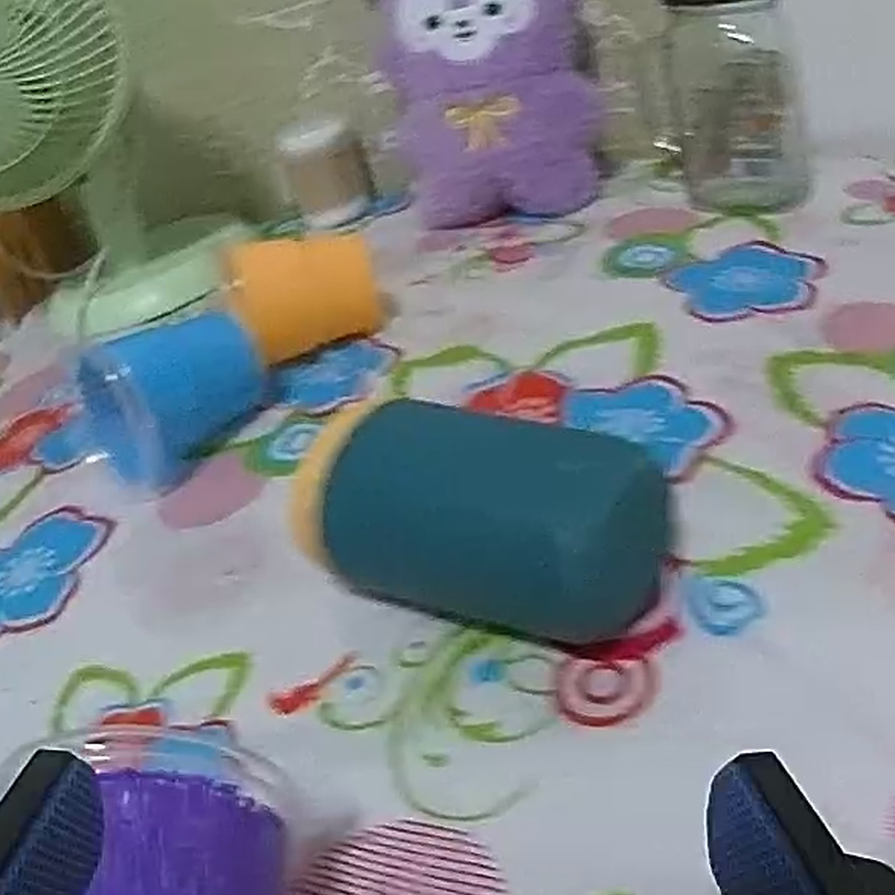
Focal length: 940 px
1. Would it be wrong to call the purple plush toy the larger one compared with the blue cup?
No
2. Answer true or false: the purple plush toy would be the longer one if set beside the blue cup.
True
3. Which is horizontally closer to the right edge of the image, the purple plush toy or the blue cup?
The purple plush toy
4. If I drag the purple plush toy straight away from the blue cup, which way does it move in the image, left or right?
Right
